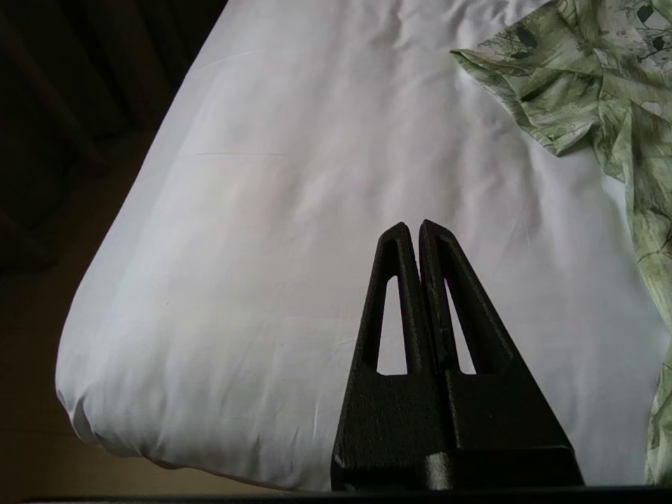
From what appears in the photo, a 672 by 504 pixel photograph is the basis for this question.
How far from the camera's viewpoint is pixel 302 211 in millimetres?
338

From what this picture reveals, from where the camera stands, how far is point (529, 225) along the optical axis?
1.108ft

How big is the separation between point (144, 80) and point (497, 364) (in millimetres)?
1484

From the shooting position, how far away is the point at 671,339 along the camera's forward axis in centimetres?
27.1

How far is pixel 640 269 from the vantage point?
0.292m

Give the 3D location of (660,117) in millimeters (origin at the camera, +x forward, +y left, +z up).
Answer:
(389, -295, 123)

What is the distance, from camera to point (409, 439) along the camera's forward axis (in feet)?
0.236

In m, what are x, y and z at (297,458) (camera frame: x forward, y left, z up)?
(0.260, 0.022, -0.118)

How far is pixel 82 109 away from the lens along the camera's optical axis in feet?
4.148

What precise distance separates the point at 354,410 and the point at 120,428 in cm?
25.2

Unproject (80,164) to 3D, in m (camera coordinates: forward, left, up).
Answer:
(1.238, 0.662, 0.229)

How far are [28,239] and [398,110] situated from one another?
3.095ft

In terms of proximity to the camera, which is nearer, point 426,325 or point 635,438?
point 426,325

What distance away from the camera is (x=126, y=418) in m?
0.276

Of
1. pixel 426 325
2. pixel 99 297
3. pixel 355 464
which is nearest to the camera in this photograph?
pixel 355 464

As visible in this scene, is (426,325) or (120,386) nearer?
(426,325)

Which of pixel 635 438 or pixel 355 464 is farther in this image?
pixel 635 438

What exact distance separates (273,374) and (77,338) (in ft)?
0.430

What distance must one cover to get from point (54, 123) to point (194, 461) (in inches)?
43.73

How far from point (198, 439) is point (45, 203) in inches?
42.67

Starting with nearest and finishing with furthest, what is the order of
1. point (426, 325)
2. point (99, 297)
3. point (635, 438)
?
1. point (426, 325)
2. point (635, 438)
3. point (99, 297)

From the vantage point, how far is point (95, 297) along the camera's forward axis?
30.7cm

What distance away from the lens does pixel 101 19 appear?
121.4cm
